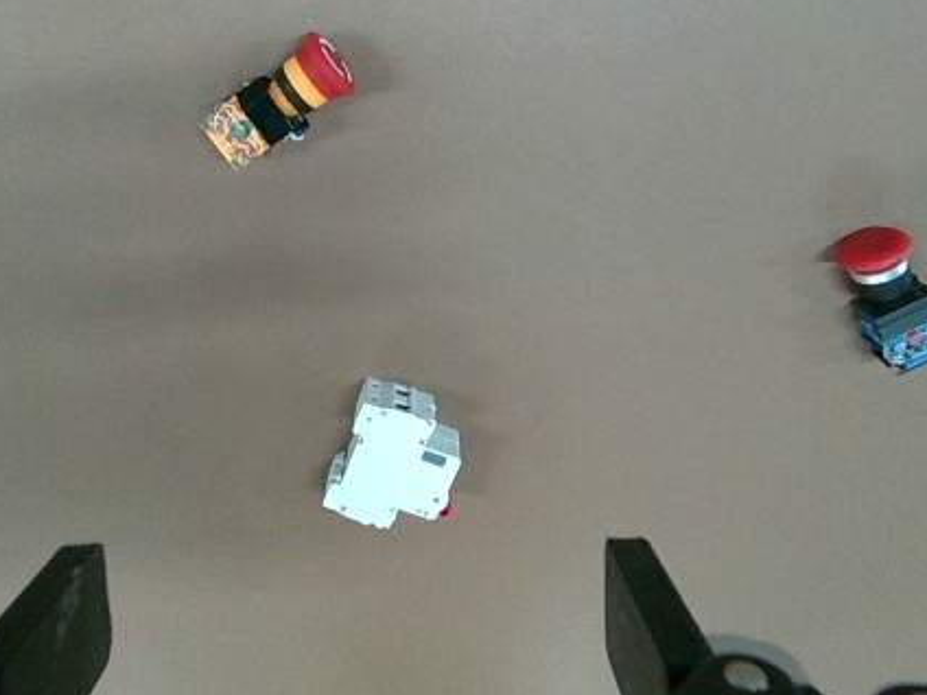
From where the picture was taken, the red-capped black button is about 45.9cm away.
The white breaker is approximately 6.4cm in width.
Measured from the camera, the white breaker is 48.6cm away.
